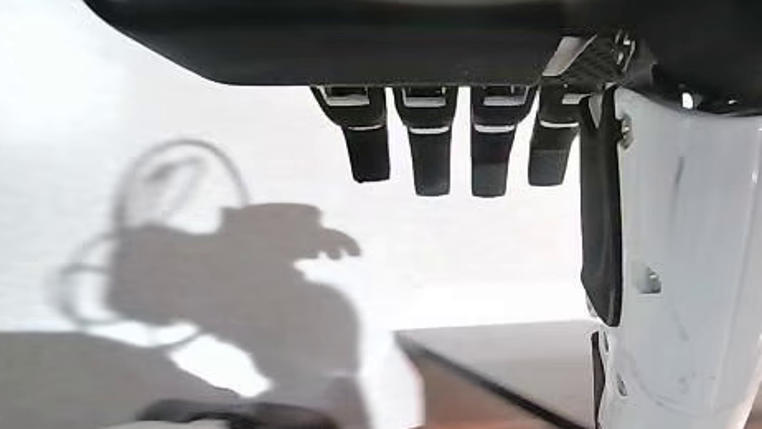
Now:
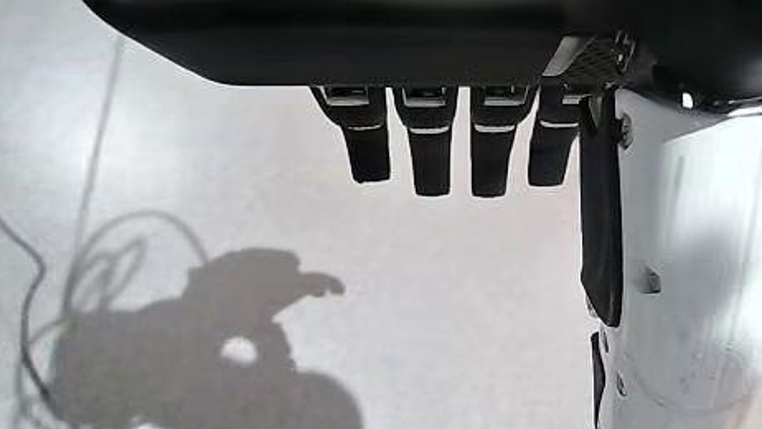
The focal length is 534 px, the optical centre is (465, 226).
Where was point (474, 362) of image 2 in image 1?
[379, 198]
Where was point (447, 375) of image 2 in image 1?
[353, 213]
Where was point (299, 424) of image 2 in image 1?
[201, 275]
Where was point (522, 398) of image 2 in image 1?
[434, 226]
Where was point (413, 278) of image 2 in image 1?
[300, 121]
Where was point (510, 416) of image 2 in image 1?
[424, 244]
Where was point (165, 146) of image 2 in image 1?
out of view
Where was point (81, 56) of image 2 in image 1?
out of view
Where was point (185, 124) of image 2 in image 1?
out of view
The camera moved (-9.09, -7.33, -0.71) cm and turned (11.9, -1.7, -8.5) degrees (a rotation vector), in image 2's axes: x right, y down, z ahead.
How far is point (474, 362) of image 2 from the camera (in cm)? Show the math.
Same point in image 1: (379, 198)
Lens distortion: small
With the camera's turn undone = (379, 198) rotated by (-11.9, 1.7, 8.5) degrees = (391, 298)
Disparity in x = 391 - 474 = -83 px
Pixels from centre = 391 - 465 = -74 px
Depth = (focal length * move right - pixels from centre * move ahead) / disparity = (534 * (-9.09) - (-74) * (-0.71)) / (-83) = (-4854.06 - 52.54) / (-83) = -4906.6 / (-83) = 59.1 cm
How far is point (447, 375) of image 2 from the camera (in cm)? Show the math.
Same point in image 1: (353, 213)
Lens distortion: small
With the camera's turn undone = (353, 213) rotated by (-11.9, 1.7, 8.5) degrees = (363, 309)
Disparity in x = 363 - 447 = -84 px
Pixels from centre = 363 - 465 = -102 px
Depth = (focal length * move right - pixels from centre * move ahead) / disparity = (534 * (-9.09) - (-102) * (-0.71)) / (-84) = (-4854.06 - 72.42) / (-84) = -4926.48 / (-84) = 58.6 cm
